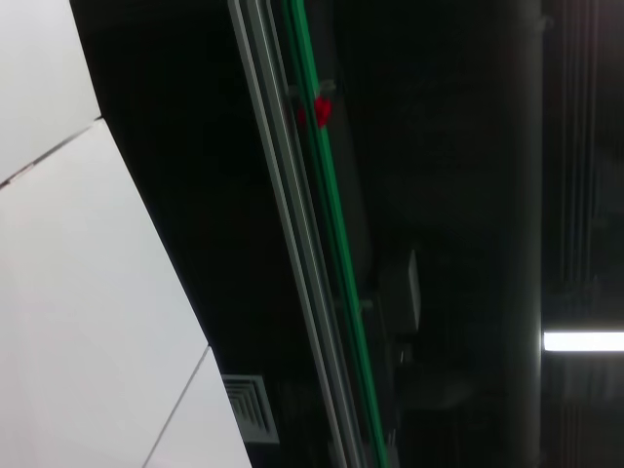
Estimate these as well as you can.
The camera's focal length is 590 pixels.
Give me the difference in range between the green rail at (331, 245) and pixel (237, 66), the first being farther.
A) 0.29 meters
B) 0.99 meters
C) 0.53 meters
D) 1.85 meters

A

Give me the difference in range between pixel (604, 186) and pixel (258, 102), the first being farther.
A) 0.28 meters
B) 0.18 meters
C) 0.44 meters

A

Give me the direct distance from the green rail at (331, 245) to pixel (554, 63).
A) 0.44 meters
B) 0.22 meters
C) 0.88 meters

C

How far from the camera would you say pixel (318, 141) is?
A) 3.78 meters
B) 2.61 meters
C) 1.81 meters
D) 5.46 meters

C

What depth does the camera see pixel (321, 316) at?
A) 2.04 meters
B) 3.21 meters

A

